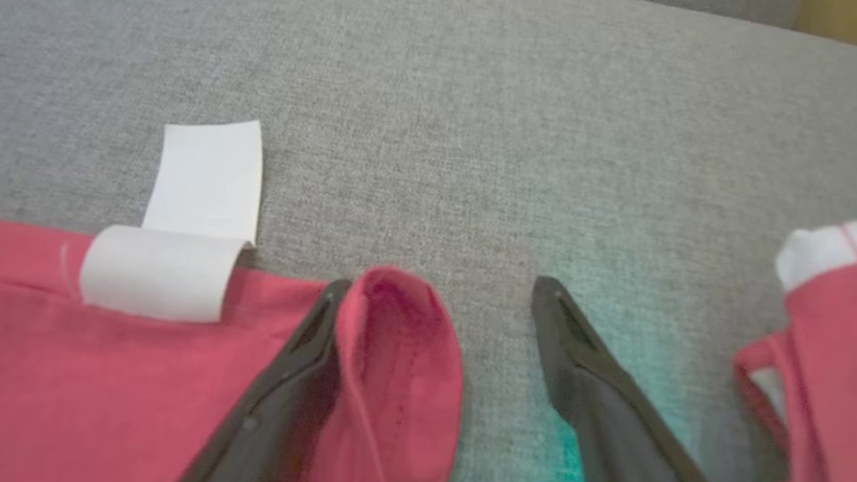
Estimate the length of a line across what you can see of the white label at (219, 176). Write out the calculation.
Physical size ~ 2.7 cm
Edges: (158, 169), (262, 182)
Size in the image = sqrt((262 - 158)**2 + (182 - 169)**2) = 105 px
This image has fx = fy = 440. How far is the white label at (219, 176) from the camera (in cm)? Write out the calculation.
Distance = focal length * physical size / size in the image = 440 * 2.7 / 105 = 11.3 cm
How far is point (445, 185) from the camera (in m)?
0.12
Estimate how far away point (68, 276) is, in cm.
8.8
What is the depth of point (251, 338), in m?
0.09
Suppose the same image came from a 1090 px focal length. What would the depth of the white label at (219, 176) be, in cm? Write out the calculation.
Distance = focal length * physical size / size in the image = 1090 * 2.7 / 105 = 28.0 cm
